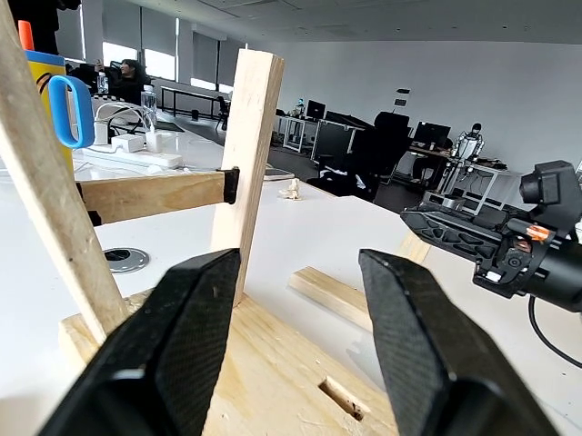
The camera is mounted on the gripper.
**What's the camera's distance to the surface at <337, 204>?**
70.0 cm

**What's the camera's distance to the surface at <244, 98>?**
21.9 cm

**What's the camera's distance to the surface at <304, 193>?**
74.2 cm

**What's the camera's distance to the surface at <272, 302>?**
30.8 cm

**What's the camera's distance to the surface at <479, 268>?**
21.9 cm

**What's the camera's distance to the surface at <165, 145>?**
94.3 cm

